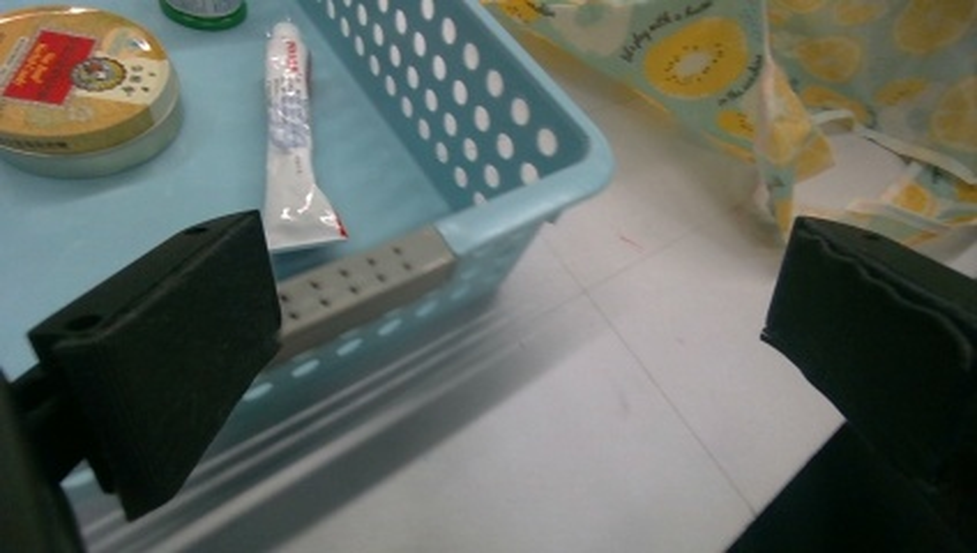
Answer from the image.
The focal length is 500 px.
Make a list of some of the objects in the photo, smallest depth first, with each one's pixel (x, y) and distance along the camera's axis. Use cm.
- round yellow tin: [86, 93], 18.0 cm
- white toothpaste tube: [296, 213], 18.3 cm
- blue plastic basket: [427, 114], 21.0 cm
- yellow fruit print bag: [759, 79], 24.2 cm

